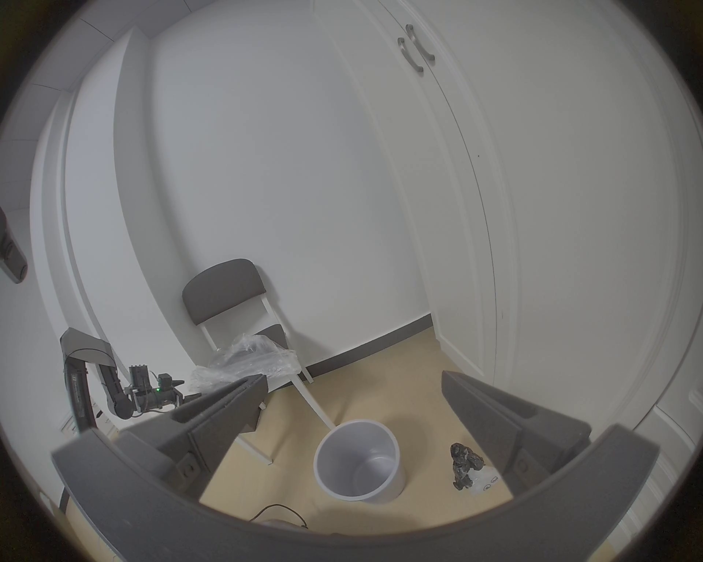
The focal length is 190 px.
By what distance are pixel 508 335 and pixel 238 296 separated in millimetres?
987

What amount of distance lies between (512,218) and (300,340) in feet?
3.313

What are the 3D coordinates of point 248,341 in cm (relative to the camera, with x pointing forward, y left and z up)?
(62.1, 37.4, -21.6)

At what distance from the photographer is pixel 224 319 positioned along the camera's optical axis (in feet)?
2.868

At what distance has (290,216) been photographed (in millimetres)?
816

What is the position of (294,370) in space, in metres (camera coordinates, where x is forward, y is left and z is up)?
(0.488, 0.160, -0.246)

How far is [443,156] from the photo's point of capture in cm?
35.0

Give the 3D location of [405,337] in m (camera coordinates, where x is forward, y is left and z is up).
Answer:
(1.081, -0.322, -0.329)

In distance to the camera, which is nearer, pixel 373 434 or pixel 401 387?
pixel 373 434

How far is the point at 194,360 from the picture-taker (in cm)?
64.2

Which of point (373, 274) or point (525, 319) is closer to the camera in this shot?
point (525, 319)

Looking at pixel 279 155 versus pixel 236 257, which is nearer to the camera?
pixel 279 155

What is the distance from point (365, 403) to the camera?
77.4cm

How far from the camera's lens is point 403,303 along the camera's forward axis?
1.023 m

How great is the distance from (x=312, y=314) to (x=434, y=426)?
0.735 meters

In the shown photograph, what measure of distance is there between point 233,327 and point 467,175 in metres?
1.130

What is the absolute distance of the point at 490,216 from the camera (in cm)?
30.8

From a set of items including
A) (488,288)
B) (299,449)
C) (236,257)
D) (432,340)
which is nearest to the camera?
(488,288)

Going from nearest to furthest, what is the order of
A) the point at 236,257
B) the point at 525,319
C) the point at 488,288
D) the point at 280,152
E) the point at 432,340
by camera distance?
the point at 525,319 → the point at 488,288 → the point at 280,152 → the point at 236,257 → the point at 432,340

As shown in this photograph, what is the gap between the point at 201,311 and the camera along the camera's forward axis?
0.718 m

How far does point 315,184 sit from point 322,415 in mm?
984

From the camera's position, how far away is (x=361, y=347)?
1.052m

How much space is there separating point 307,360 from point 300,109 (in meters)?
1.303
